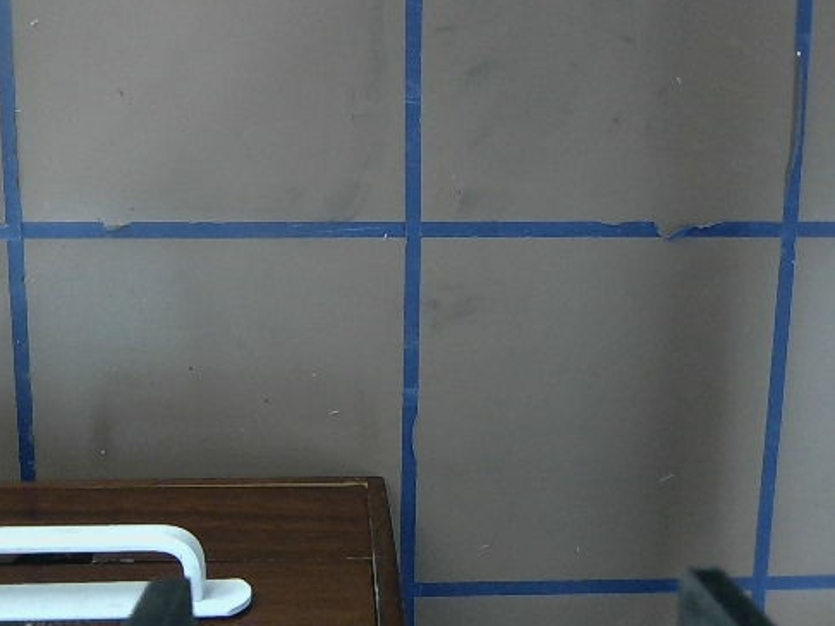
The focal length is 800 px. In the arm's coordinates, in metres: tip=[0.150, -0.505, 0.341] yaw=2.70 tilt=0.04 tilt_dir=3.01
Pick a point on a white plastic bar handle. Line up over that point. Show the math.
White plastic bar handle: at (79, 599)
Where the gripper would land: (375, 342)
Gap right in the image: about -0.137 m
Gap up in the image: about -0.087 m
Image right, in the arm's axes = (cos(yaw), sin(yaw)) = (cos(2.70), sin(2.70)) = (-0.904, 0.427)
Image up, in the arm's axes = (-sin(yaw), cos(yaw)) = (-0.427, -0.904)
Move = gap right * image right + gap up * image up = -0.137 * (-0.904, 0.427) + (-0.087) * (-0.427, -0.904) = (0.161, 0.020) m
Target = tip + move = (0.150, -0.505) + (0.161, 0.020) = (0.311, -0.485) m
Length of the move = sqrt(0.161^2 + 0.020^2) = 0.162 m
Already lined up (within 0.02 m)? 0.162 >= 0.02, so no
